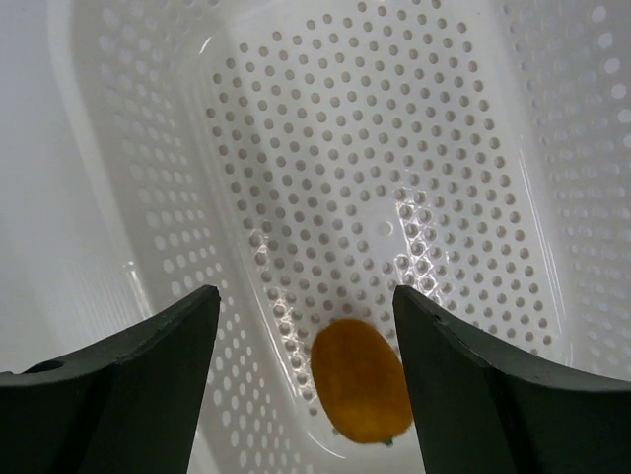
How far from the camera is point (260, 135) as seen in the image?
0.775ft

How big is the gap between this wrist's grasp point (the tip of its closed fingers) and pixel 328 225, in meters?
0.10

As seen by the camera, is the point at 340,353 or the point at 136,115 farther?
the point at 340,353

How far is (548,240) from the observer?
238 millimetres

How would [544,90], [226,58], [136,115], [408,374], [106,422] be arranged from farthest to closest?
[226,58] → [544,90] → [136,115] → [408,374] → [106,422]

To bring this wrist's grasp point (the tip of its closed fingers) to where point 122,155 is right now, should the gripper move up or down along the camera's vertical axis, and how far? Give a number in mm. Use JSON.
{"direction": "up", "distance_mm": 58}

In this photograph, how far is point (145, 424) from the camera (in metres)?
0.08

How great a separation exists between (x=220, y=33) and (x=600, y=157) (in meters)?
0.22

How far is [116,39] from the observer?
177mm

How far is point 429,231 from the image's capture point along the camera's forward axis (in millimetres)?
241

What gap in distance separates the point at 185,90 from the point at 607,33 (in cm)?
21.5

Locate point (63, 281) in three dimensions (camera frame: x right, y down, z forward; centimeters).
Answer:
(-16.5, 2.7, 25.1)

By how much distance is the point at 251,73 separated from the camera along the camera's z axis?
232 millimetres

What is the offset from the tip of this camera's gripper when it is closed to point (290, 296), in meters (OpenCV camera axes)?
(-0.012, 0.016, 0.098)

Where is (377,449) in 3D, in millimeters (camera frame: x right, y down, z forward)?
(41, 140, 256)

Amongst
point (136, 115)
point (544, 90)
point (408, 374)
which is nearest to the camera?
point (408, 374)

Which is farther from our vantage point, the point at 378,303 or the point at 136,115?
the point at 378,303

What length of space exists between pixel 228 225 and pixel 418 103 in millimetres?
139

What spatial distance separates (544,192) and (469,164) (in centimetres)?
4.8

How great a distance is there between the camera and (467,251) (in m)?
0.24

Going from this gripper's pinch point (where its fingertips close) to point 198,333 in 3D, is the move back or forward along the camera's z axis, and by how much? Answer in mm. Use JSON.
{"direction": "back", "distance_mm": 30}

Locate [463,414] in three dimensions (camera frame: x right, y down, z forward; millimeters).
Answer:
(32, 37, 82)

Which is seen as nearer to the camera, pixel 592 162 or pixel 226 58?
pixel 592 162

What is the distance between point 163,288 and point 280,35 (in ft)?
0.53

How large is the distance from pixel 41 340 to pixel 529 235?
12.79 inches

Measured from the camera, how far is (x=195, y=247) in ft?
0.69

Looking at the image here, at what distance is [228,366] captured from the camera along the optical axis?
207 millimetres
